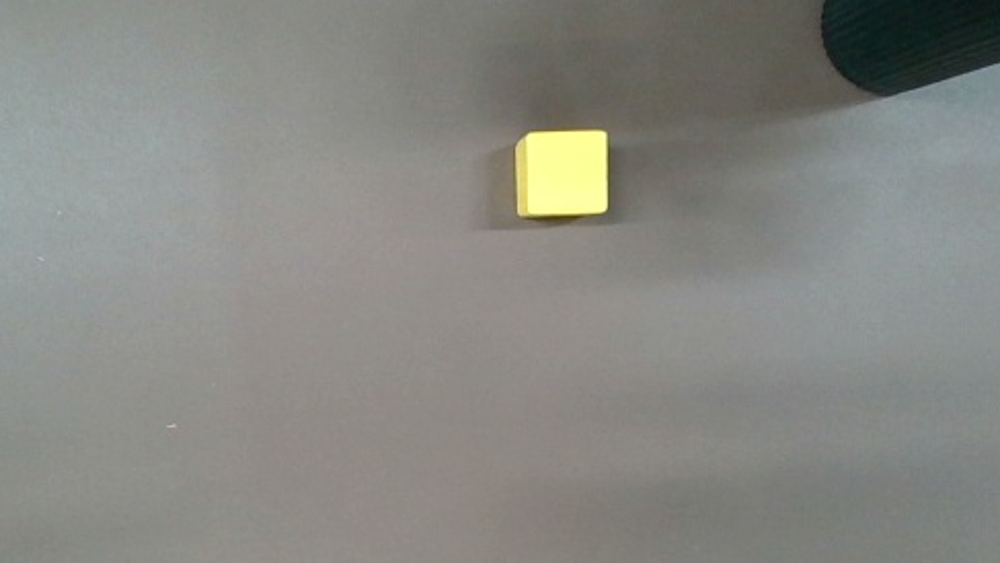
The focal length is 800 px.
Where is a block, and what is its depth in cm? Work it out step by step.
Position in the image: (561, 173)
Edge pixels: (561, 130), (561, 218)
Size in the image = 218 − 130 = 88 px
Real size ≈ 5.3 cm
Distance = focal length × real size / size in the image = 800 × 5.3 / 88 = 48.2 cm
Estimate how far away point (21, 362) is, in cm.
55.5
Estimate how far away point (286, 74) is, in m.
0.525
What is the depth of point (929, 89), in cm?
52.5
